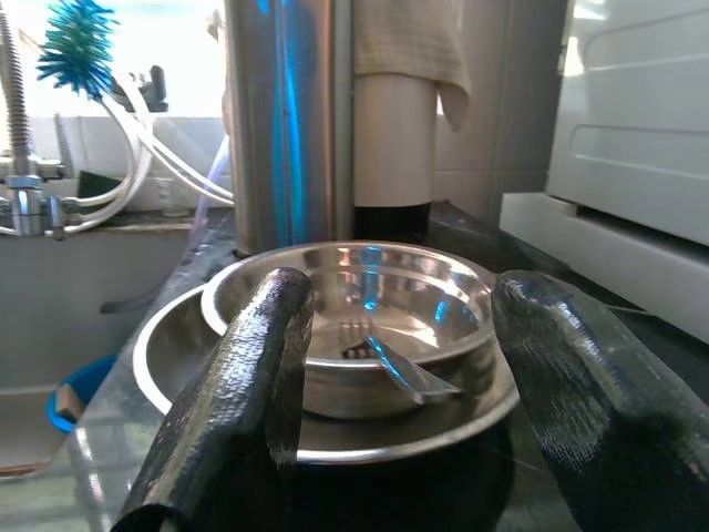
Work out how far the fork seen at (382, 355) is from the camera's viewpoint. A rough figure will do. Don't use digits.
sixteen centimetres
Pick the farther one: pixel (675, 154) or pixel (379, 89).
pixel (379, 89)
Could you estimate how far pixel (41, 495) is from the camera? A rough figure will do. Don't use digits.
sixteen centimetres
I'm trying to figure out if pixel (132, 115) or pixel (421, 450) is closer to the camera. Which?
pixel (421, 450)
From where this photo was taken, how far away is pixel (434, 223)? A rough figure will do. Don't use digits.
fifty-two centimetres
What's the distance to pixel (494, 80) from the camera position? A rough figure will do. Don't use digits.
sixty-two centimetres
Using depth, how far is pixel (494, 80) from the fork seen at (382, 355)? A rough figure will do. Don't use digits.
fifty-eight centimetres
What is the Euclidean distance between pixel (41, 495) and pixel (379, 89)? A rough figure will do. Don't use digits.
forty-one centimetres
